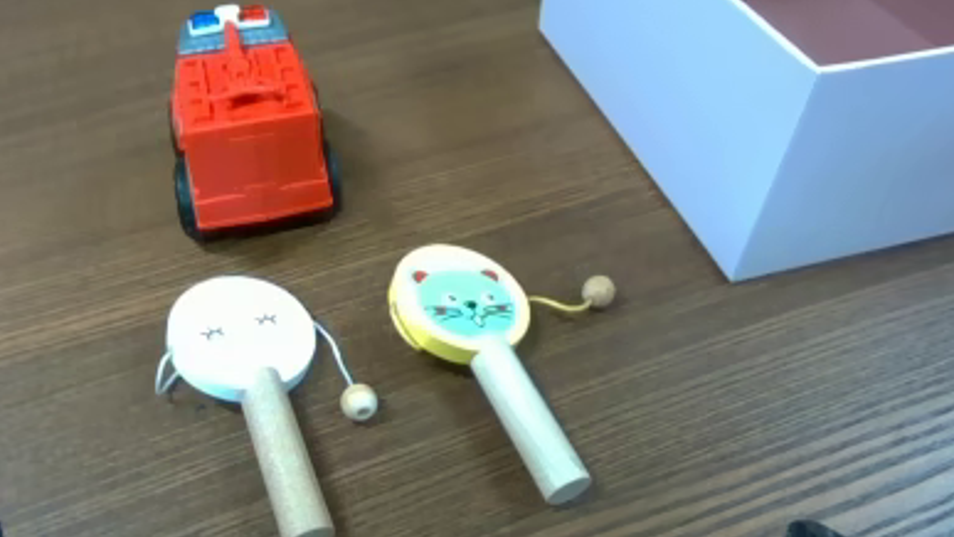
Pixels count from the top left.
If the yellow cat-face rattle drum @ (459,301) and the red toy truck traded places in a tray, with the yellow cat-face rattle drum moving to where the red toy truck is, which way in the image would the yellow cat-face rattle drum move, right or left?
left
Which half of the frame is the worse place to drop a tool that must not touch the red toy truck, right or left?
left
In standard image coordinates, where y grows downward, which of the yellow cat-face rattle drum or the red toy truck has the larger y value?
the yellow cat-face rattle drum
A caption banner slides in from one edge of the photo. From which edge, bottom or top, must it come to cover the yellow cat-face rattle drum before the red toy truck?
bottom
